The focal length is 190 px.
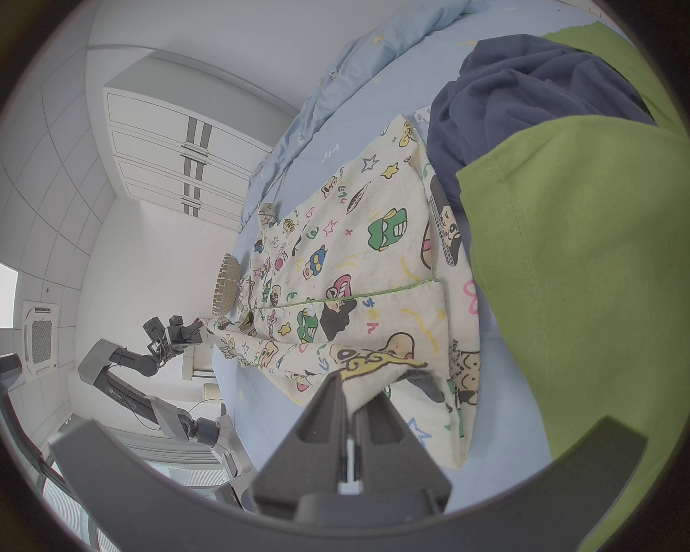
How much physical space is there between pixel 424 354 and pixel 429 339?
10 mm

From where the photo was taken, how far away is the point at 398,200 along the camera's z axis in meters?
0.164

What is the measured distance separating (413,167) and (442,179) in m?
0.038

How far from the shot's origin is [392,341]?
0.435 ft

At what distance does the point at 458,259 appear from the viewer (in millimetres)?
106

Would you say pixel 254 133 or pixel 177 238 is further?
pixel 177 238

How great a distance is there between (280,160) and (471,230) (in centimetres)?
75.3

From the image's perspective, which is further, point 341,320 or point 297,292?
point 297,292

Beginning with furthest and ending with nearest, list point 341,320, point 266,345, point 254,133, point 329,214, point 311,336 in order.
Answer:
point 254,133 → point 329,214 → point 266,345 → point 311,336 → point 341,320

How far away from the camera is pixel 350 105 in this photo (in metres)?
0.352

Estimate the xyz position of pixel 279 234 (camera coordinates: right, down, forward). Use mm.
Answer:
(-153, -98, 415)

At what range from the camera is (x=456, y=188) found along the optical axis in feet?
0.372

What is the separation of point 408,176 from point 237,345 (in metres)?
0.360

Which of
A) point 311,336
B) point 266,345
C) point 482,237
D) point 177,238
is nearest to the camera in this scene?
point 482,237

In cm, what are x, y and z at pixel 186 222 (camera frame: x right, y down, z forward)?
(-206.1, -70.1, 191.0)

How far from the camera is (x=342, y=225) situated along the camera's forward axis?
21.5 centimetres

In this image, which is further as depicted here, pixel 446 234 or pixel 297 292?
pixel 297 292

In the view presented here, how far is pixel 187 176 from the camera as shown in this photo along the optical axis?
1.264 metres

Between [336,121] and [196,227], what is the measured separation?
2.538 metres

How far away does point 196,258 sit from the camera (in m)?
2.212

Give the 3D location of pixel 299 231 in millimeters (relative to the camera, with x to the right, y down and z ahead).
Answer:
(-84, -80, 327)

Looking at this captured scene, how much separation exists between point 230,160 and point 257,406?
5.358 feet

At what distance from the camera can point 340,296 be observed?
0.190 m
